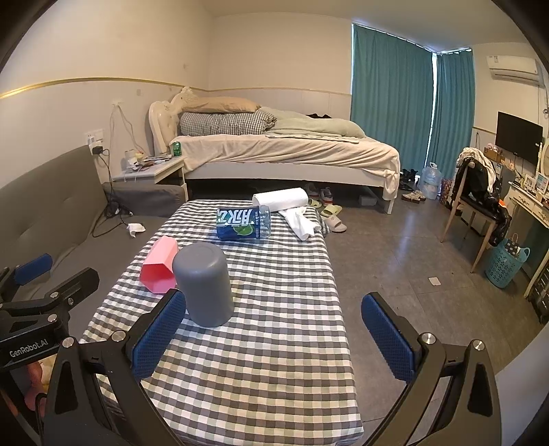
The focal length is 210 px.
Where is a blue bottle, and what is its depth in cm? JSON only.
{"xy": [235, 223], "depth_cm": 41.4}
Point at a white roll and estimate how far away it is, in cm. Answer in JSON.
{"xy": [287, 199], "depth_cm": 55.1}
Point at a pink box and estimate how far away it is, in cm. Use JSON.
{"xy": [157, 276], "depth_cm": 29.3}
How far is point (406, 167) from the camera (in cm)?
298.4
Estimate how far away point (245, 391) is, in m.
0.186
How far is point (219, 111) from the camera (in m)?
1.652
